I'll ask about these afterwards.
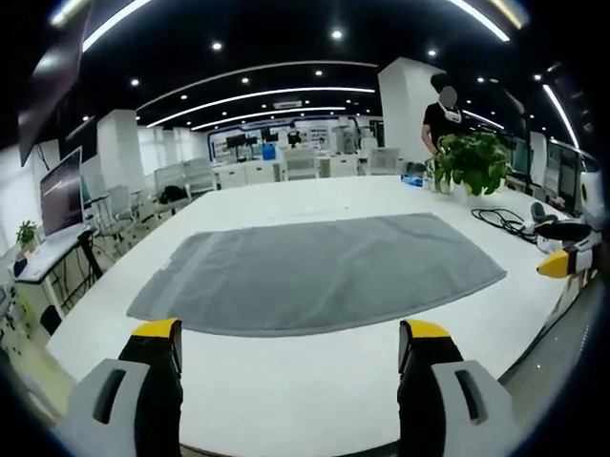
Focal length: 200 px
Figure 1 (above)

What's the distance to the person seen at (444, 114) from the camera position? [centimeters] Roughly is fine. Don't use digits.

one hundred twenty-nine centimetres

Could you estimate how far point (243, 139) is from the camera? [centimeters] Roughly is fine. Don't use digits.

five hundred sixty-six centimetres

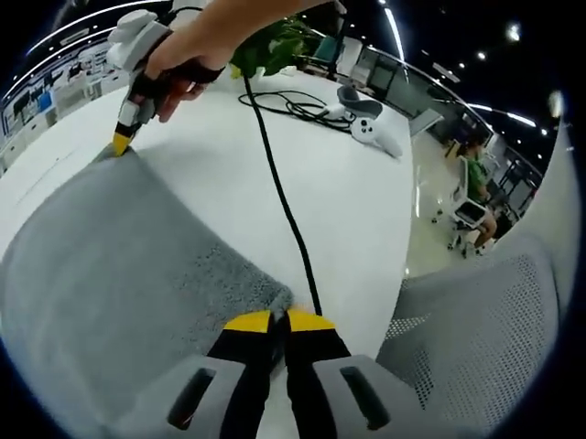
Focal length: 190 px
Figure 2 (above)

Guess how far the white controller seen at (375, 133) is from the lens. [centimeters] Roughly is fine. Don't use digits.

thirty-seven centimetres

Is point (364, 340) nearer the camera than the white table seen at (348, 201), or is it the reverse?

point (364, 340)

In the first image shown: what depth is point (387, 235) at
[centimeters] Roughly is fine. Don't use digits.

forty-five centimetres

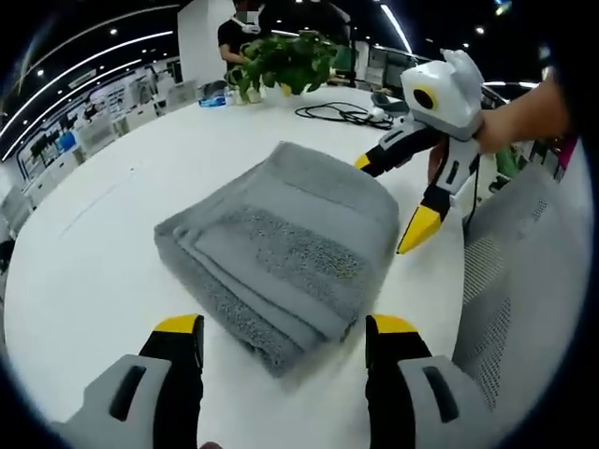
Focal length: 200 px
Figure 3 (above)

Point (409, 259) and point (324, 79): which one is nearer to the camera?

point (409, 259)

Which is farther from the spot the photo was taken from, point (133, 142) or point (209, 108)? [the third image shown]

point (209, 108)

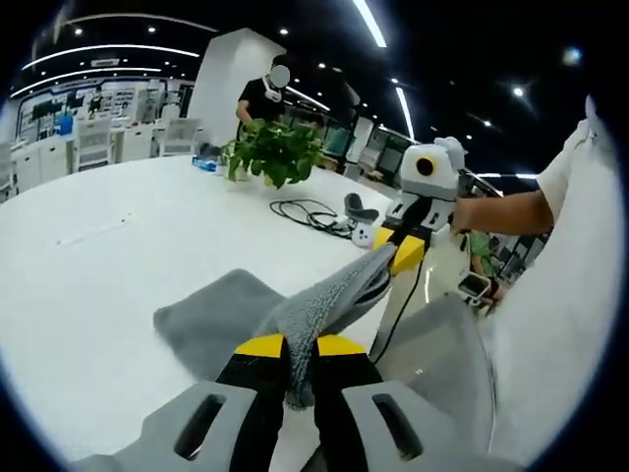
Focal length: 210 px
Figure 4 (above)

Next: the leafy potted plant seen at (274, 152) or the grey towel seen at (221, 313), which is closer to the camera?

the grey towel

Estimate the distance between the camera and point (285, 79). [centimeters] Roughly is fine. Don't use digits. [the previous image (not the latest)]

forty-nine centimetres

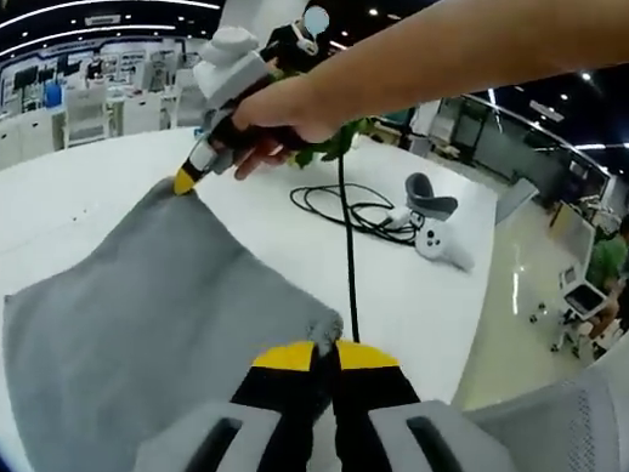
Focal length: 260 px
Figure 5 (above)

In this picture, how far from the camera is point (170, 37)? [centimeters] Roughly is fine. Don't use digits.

three hundred seventy-nine centimetres

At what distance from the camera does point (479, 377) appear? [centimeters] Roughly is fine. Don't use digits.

one hundred fourteen centimetres

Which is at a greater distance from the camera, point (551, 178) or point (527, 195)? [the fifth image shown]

point (551, 178)

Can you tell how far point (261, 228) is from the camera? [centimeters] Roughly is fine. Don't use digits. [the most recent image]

forty-five centimetres

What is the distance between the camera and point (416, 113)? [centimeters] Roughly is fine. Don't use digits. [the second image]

four hundred twenty-seven centimetres

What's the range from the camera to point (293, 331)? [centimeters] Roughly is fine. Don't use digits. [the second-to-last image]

eleven centimetres

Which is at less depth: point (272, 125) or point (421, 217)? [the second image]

point (272, 125)

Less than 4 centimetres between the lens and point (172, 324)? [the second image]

nope

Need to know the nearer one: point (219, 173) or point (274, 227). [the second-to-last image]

point (274, 227)

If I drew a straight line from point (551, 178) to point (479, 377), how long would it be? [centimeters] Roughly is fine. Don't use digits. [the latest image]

five hundred eighty-three centimetres

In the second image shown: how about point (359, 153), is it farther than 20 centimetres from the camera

yep

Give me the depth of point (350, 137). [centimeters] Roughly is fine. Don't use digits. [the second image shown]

forty centimetres

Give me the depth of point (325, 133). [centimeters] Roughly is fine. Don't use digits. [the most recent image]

twenty-three centimetres

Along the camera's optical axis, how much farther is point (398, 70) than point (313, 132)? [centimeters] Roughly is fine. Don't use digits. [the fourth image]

one hundred ninety-seven centimetres

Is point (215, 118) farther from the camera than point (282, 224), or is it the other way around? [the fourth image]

point (215, 118)

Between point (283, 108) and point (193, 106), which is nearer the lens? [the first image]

point (193, 106)

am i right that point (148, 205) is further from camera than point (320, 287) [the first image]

yep

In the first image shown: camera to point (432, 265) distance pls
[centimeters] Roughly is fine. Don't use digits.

thirty-two centimetres

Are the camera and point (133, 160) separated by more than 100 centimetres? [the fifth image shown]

nope

